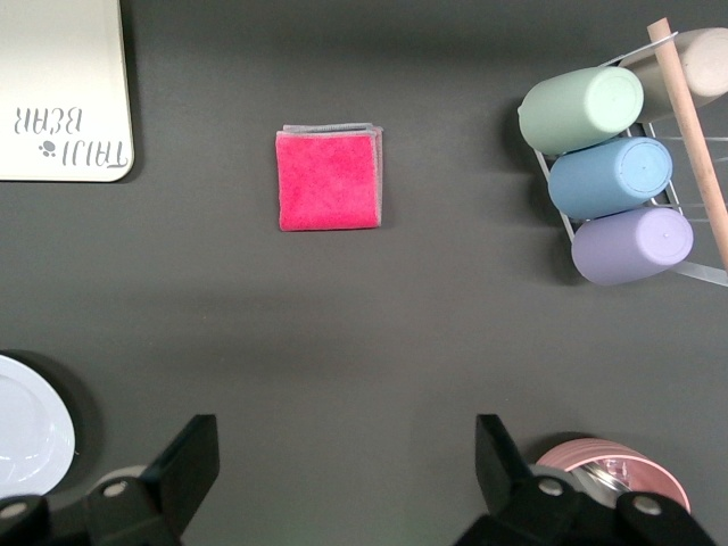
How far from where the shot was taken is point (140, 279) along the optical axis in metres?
0.56

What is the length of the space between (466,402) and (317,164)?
1.197ft

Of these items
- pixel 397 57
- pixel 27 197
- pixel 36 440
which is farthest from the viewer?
pixel 36 440

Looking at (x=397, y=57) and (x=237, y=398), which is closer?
(x=397, y=57)

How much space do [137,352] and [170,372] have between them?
0.05 meters

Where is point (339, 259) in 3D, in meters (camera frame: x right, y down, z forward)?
(-0.035, -0.019, 0.554)

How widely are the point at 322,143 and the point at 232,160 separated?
11.2 centimetres

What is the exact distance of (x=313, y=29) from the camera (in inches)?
19.76

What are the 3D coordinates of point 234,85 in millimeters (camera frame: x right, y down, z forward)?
(-156, -222, 515)

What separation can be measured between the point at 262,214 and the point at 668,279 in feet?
1.70

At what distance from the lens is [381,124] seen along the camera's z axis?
1.713ft

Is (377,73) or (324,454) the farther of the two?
(324,454)

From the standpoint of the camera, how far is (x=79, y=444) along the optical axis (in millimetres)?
611

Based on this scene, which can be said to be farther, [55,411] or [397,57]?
[55,411]

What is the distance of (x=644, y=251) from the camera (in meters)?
0.40

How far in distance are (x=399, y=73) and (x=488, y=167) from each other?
0.15 m

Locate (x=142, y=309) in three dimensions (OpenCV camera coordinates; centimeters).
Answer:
(-29.2, 4.6, 57.0)

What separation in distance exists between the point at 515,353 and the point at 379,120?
34.3 cm

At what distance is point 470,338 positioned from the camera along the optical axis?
1.880ft

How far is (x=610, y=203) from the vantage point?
1.363 ft

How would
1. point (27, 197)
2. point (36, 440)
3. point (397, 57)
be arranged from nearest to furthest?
point (397, 57), point (27, 197), point (36, 440)

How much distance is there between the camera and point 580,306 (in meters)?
0.56

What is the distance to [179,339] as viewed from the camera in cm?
57.8
